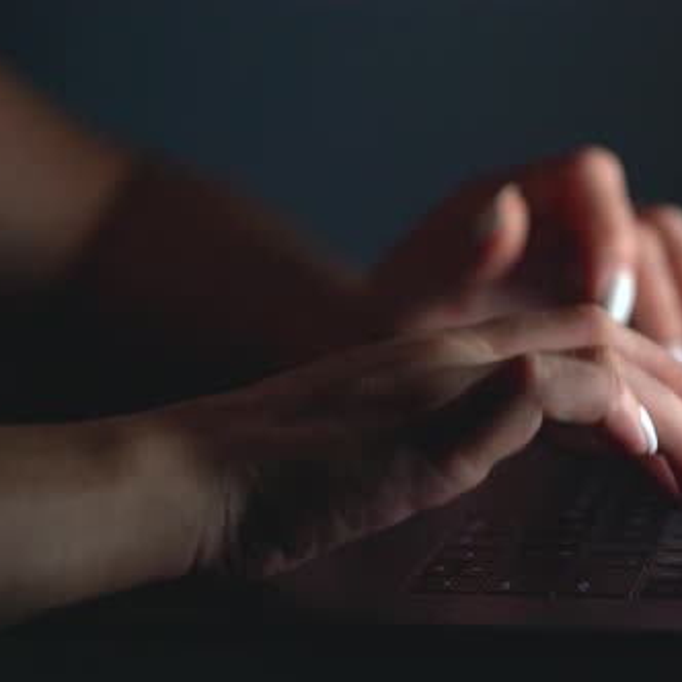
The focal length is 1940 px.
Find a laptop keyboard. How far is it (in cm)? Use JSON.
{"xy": [652, 545], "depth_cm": 47.7}
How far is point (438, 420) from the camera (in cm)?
45.5
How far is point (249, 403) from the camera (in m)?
0.469
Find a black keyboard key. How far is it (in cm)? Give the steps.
Location: (600, 582)
Endpoints: (561, 586), (635, 580)
Size in the image = √((635 − 561)² + (586 − 580)²) = 74 px
Actual size ≈ 1.7 cm
Depth = focal length × actual size / size in the image = 1940 × 1.7 / 74 = 44.6 cm
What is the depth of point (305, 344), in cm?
69.2
